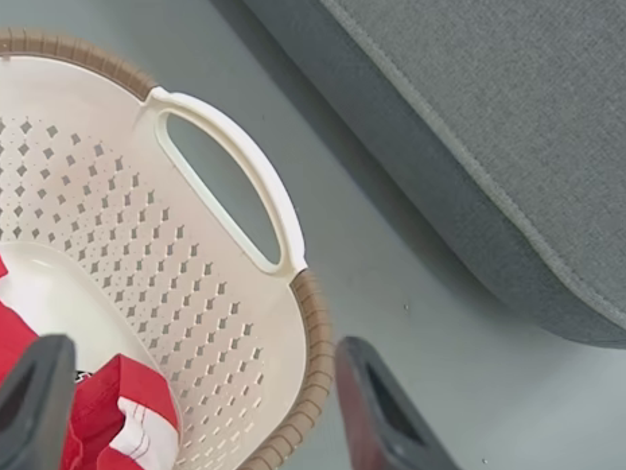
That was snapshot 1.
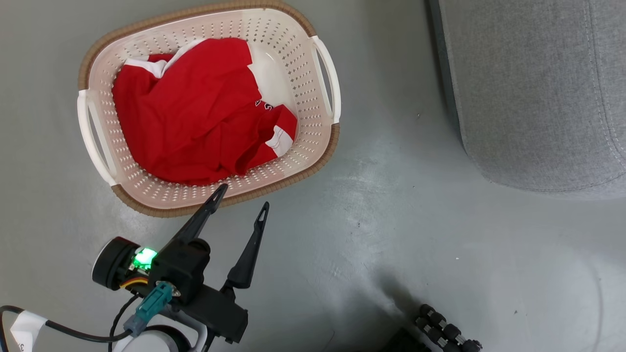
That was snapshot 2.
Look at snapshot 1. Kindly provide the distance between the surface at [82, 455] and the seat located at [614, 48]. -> 13.7 inches.
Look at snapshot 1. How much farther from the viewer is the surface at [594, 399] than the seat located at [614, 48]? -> 7.5 inches.
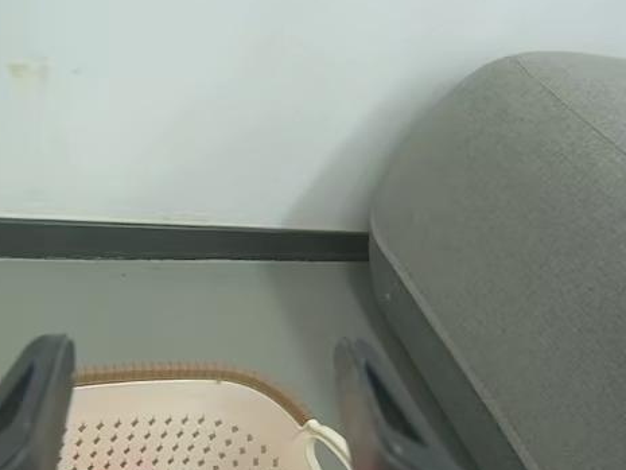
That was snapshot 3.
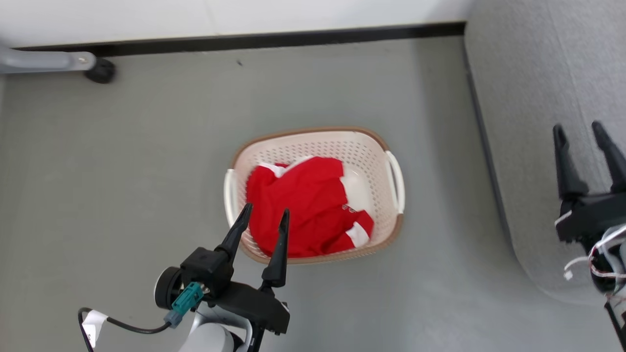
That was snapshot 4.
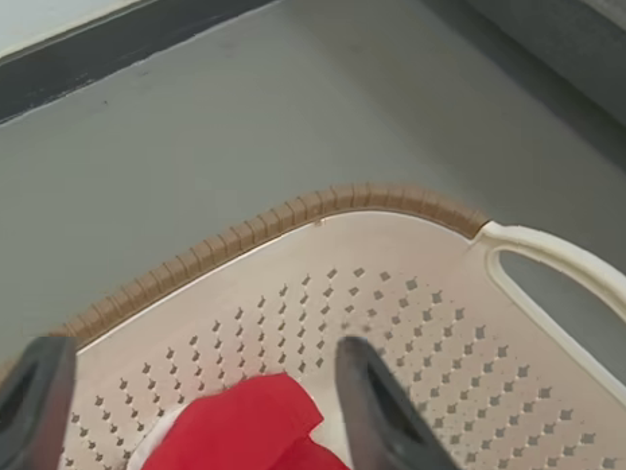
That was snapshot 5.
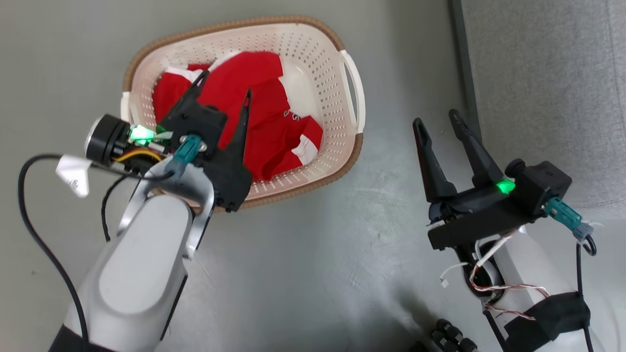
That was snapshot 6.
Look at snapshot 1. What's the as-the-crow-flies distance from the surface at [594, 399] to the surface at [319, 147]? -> 12.4 inches.
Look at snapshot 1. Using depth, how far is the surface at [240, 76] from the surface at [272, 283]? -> 12.6 inches.
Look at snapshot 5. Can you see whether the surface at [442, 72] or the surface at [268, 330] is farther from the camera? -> The surface at [442, 72].
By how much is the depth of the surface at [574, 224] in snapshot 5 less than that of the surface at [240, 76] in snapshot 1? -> 3.5 inches.
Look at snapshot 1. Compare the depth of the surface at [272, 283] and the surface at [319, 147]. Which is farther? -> The surface at [319, 147].
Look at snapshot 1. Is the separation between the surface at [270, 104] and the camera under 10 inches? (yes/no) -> No.
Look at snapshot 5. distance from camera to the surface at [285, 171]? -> 18.9 inches.
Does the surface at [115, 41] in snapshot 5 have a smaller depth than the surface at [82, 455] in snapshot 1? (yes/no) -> No.
